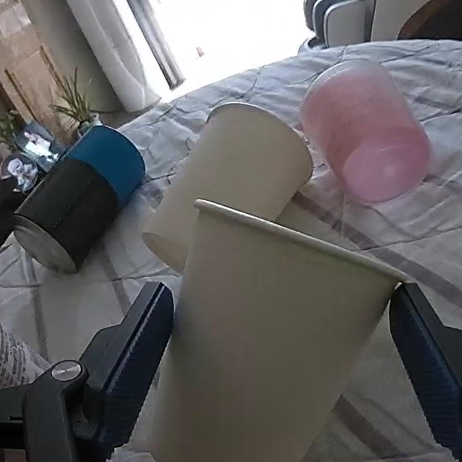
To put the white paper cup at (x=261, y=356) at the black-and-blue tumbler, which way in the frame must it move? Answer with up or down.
Up.
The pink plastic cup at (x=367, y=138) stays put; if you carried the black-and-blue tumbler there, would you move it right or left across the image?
Right.
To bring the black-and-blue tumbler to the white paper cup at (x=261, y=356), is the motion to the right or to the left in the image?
Right.
